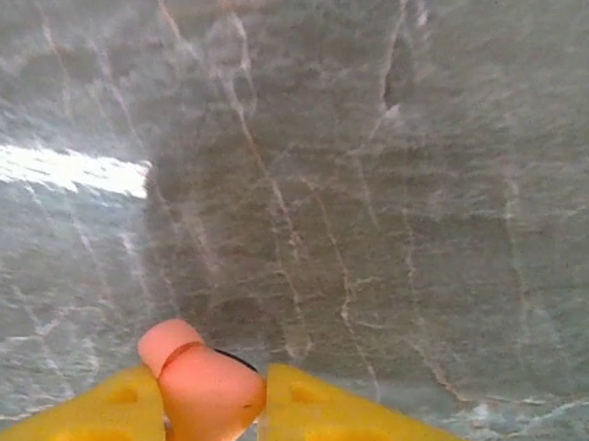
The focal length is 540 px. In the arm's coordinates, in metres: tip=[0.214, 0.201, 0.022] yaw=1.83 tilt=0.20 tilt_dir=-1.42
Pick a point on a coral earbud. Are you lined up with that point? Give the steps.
Coral earbud: at (192, 383)
Going straight down, the gripper lands at: (220, 394)
Gap right in the image ≈ -0.003 m
Gap up in the image ≈ 0.007 m
Image right, in the arm's axes = (cos(yaw), sin(yaw)) = (cos(1.83), sin(1.83)) = (-0.256, 0.967)
Image up, in the arm's axes = (-sin(yaw), cos(yaw)) = (-0.967, -0.256)
Move = gap right × image right + gap up × image up = -0.003 × (-0.256, 0.967) + 0.007 × (-0.967, -0.256) = (-0.006, -0.005) m
Goal = tip + move = (0.214, 0.201) + (-0.006, -0.005) = (0.208, 0.196) m
Distance to move = √((-0.006)² + (-0.005)²) = 0.008 m
Lined up (within 0.02 m)? 0.008 < 0.02, so yes
